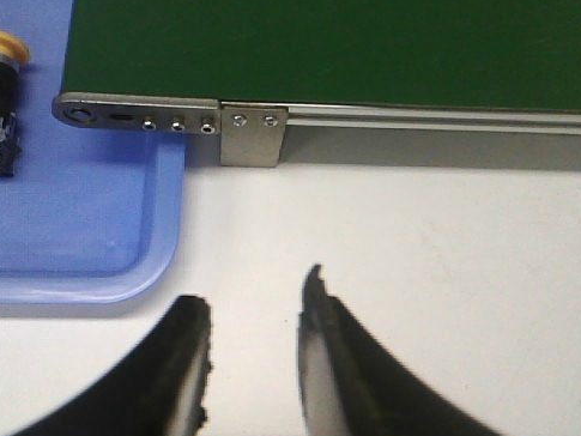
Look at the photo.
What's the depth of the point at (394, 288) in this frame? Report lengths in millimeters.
Approximately 332 millimeters.

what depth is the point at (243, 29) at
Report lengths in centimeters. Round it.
30 centimeters from the camera.

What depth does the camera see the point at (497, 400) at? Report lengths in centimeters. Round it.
Close to 32 centimeters.

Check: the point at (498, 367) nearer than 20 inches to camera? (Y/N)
Y

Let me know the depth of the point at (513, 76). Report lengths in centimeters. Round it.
The camera is 30 centimeters from the point at (513, 76).

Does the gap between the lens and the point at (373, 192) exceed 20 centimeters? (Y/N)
Y

